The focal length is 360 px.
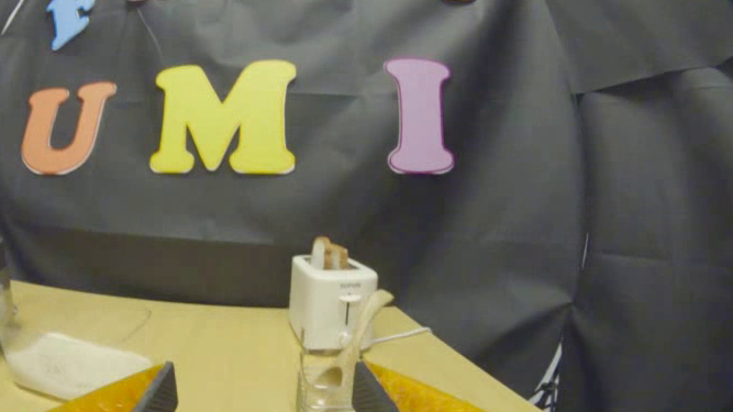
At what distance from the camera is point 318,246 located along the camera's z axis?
714 millimetres

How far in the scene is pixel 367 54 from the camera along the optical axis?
815mm

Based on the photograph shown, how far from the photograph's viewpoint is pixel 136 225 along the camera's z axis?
71.9 cm

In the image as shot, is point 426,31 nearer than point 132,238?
No

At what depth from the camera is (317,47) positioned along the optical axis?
80.5cm

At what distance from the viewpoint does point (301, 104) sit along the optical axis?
78.5 cm

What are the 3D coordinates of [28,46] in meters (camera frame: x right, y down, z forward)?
(-1.009, -0.658, 0.668)

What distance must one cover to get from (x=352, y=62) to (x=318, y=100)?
0.145 m

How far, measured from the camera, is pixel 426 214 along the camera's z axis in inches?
33.29

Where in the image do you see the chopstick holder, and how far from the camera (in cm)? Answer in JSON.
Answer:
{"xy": [326, 403], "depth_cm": 33.3}

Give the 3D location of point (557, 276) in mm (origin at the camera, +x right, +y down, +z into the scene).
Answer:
(494, 175, 799)

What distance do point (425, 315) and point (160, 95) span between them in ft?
2.965

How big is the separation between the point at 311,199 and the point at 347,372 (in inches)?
18.98

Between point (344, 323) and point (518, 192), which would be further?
point (518, 192)

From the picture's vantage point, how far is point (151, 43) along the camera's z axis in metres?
0.755

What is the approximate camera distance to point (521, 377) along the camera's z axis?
0.773m

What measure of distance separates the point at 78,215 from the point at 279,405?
2.418ft
